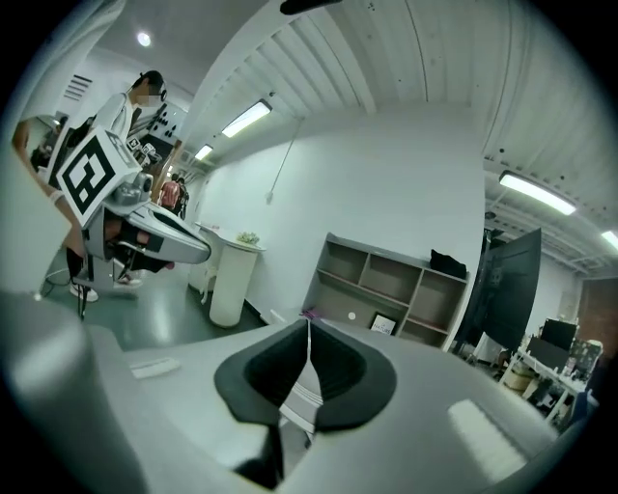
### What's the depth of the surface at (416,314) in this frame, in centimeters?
Roughly 70.8 cm.

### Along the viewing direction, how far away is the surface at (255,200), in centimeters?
It's 184.0 cm away.

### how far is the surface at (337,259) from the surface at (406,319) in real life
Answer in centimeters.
That's roughly 58.9 cm.

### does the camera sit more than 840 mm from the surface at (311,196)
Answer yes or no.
Yes

